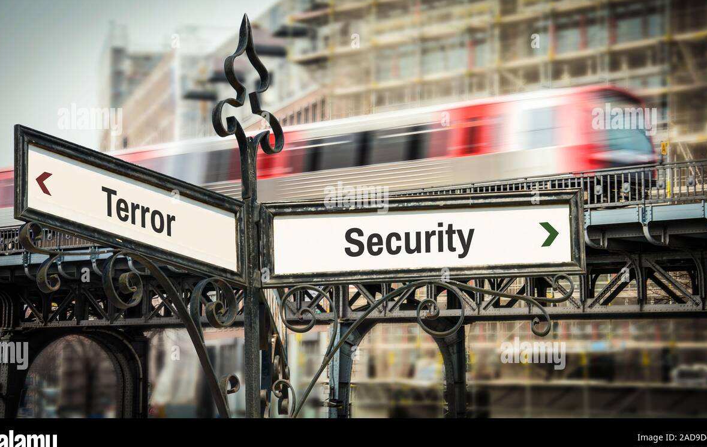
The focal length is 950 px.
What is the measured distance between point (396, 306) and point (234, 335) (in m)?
52.2

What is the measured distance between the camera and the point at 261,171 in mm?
29528

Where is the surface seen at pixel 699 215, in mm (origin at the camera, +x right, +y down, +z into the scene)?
(7360, -178, 20167)

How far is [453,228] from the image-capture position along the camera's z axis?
12.7 ft

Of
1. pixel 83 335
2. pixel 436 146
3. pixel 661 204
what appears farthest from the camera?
pixel 83 335

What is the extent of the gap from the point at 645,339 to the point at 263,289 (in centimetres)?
5508

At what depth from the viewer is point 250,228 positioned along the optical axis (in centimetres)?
389

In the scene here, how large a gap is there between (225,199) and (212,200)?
0.16 ft

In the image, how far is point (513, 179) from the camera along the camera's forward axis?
24148mm

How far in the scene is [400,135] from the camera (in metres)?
26.8

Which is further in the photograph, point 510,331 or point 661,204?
point 510,331

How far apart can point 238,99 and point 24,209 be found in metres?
1.06

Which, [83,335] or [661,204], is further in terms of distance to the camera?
[83,335]

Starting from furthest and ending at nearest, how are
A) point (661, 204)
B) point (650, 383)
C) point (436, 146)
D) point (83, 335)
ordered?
point (650, 383), point (83, 335), point (436, 146), point (661, 204)

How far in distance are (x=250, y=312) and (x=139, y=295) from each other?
1.68ft

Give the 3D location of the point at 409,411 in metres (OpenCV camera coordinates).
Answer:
(3.65, 12.21, 61.49)

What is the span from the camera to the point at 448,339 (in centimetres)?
2681

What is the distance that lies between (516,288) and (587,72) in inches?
1084

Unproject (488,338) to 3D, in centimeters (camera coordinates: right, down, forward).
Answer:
(865, 738, 6080)

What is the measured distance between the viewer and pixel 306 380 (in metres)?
54.7

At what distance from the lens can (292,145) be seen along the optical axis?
28464 mm

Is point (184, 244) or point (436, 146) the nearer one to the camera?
point (184, 244)

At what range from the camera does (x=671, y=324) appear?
5543 cm
